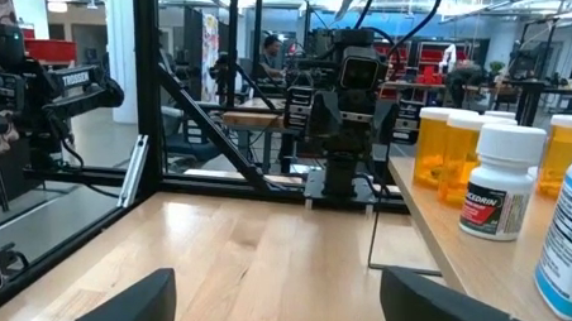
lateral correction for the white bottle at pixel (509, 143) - right
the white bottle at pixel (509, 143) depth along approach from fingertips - 14.0 cm
